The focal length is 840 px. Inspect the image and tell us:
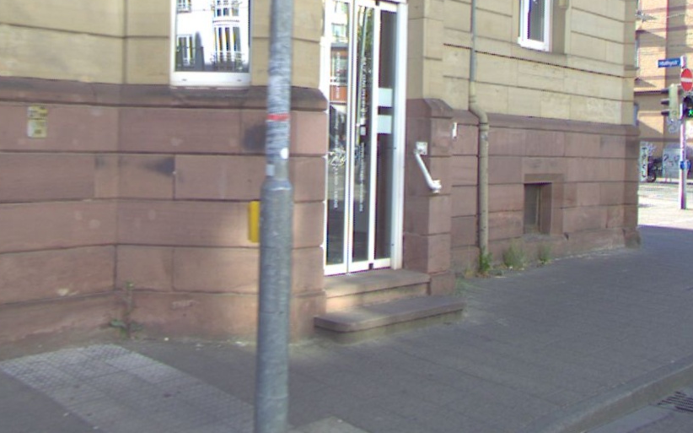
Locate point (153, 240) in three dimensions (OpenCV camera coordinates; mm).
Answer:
(-1370, 176, 5872)

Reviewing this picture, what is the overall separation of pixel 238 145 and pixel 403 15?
221 cm

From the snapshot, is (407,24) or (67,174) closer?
(67,174)

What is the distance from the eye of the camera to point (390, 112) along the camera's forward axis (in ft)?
24.2

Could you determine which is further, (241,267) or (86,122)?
(241,267)

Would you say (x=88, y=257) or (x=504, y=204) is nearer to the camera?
(x=88, y=257)

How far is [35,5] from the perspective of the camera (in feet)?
17.2

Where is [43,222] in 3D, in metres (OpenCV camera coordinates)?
(-2.01, 0.05, 5.35)

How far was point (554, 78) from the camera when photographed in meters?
11.0

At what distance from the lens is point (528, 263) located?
10431 mm

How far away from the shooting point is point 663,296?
29.1 feet

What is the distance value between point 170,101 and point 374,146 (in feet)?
6.48

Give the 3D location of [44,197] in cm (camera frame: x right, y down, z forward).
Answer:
(-200, -12, 534)

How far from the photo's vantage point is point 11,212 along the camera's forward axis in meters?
5.15

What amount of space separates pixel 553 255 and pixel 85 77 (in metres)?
6.98

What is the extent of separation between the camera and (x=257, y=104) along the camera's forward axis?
5.84m

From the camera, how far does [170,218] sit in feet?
19.2

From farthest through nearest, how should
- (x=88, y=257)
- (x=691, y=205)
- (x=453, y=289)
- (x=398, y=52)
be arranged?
(x=691, y=205)
(x=453, y=289)
(x=398, y=52)
(x=88, y=257)

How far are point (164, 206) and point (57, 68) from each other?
120 cm

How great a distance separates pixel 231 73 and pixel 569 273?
208 inches

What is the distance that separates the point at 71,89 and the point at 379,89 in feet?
8.79

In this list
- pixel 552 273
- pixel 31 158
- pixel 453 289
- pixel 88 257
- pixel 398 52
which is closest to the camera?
pixel 31 158

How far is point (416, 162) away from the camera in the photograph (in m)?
7.30
